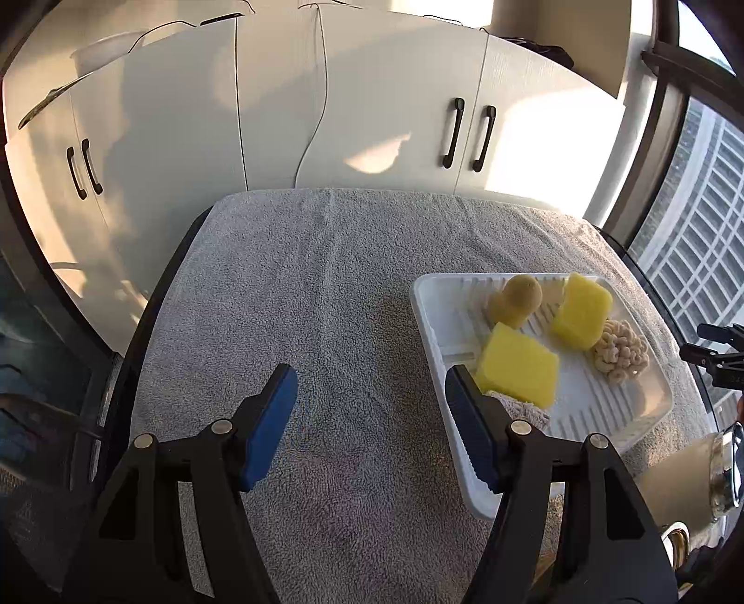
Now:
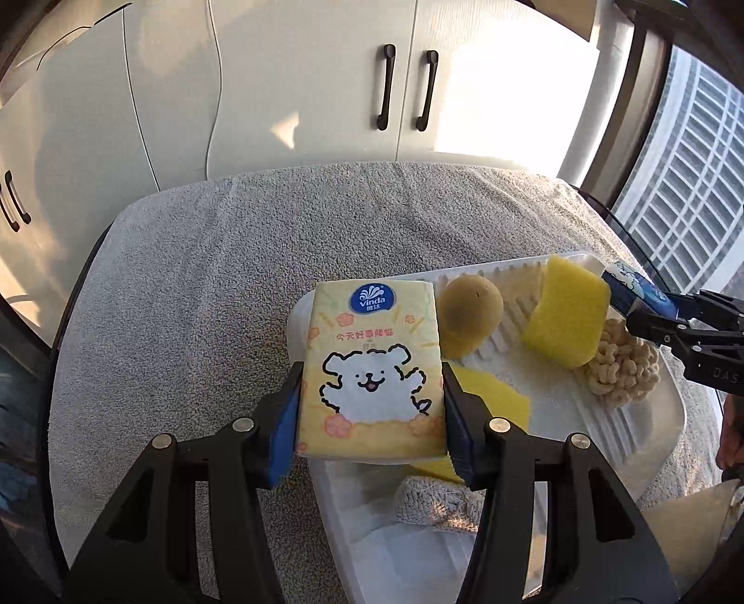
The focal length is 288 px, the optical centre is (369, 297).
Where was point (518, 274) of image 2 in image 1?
[549, 284]
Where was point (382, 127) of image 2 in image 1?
[447, 165]
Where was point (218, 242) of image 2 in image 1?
[331, 238]
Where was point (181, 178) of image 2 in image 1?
[270, 182]
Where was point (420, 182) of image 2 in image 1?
[478, 215]
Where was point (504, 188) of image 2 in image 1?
[539, 225]
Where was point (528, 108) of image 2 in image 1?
[562, 157]
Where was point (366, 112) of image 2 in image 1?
[434, 152]
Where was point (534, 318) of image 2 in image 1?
[558, 315]
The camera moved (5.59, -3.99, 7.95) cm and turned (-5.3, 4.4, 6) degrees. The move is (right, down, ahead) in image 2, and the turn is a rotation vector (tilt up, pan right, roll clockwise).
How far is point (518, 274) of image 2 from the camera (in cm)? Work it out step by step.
Same point in image 1: (549, 284)
Lens distortion: too large to triangulate
Depth ≈ 19.1 cm
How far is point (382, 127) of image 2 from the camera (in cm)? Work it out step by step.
Same point in image 1: (447, 165)
Lens distortion: too large to triangulate
Depth ≈ 35.4 cm
